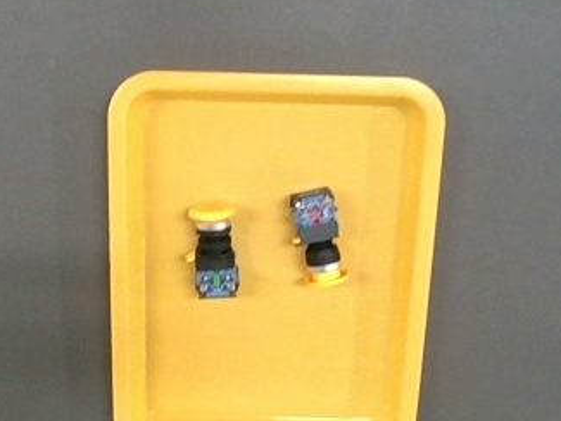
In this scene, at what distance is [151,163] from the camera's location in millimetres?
555

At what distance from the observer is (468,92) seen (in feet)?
1.852

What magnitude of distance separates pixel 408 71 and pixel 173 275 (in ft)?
0.853

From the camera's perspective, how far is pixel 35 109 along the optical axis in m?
0.543

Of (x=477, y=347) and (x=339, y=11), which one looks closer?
(x=339, y=11)

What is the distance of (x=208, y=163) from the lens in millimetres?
559

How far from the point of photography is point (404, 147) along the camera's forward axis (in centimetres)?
56.7

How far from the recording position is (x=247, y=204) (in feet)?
1.867

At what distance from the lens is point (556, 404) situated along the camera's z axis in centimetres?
62.8

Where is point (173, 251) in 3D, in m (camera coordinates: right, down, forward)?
(-0.093, 0.035, 0.573)

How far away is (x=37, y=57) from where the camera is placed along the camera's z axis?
0.535 metres

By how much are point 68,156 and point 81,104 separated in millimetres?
45

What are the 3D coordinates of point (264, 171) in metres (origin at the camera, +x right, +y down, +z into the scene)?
(-0.014, -0.032, 0.564)

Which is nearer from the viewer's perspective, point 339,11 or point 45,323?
point 339,11

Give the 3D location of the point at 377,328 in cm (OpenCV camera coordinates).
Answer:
(8.4, 10.5, 60.0)

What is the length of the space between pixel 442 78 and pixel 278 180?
6.17 inches

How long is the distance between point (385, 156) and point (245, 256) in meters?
0.145

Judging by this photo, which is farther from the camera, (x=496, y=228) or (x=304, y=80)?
(x=496, y=228)

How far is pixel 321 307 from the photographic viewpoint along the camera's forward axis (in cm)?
59.2

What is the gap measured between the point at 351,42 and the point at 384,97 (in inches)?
2.11

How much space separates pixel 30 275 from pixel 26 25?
21.3cm
